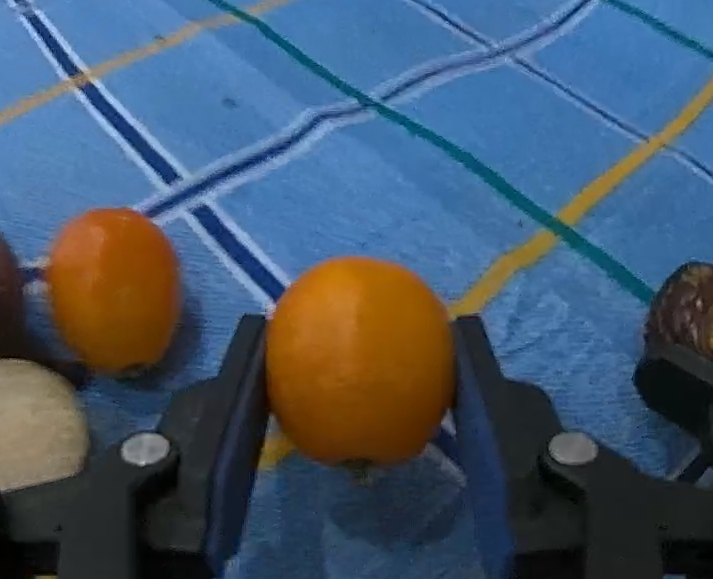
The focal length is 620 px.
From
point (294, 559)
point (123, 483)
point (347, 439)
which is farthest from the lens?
point (294, 559)

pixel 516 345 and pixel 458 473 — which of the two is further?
pixel 516 345

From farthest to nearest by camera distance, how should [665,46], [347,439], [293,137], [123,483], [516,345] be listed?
1. [665,46]
2. [293,137]
3. [516,345]
4. [347,439]
5. [123,483]

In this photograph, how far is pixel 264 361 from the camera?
0.356ft

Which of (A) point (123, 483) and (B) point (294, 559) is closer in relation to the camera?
(A) point (123, 483)

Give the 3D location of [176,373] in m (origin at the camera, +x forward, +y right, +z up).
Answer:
(0.148, -0.045, -0.022)

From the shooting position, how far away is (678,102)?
23.5 cm

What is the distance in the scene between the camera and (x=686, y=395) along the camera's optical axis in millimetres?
119

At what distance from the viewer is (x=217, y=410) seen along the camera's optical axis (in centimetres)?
9.3

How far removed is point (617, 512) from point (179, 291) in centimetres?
11.0

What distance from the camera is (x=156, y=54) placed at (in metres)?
0.220

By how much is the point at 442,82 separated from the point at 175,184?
0.363 ft

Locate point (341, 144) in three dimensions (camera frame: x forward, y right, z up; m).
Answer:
(0.196, -0.005, 0.047)

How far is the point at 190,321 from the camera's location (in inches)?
6.16

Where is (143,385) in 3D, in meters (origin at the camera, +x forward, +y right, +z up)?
(0.145, -0.053, -0.025)

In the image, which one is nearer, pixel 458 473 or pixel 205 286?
pixel 458 473

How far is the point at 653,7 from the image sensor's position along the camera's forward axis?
0.255 metres

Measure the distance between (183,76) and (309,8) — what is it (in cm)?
7.3

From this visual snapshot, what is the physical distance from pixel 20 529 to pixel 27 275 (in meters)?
0.106

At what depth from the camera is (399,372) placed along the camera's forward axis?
0.334 ft

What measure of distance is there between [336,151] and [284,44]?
6.8cm

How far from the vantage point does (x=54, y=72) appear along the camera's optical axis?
21.0 cm

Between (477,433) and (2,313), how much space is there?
0.100 meters
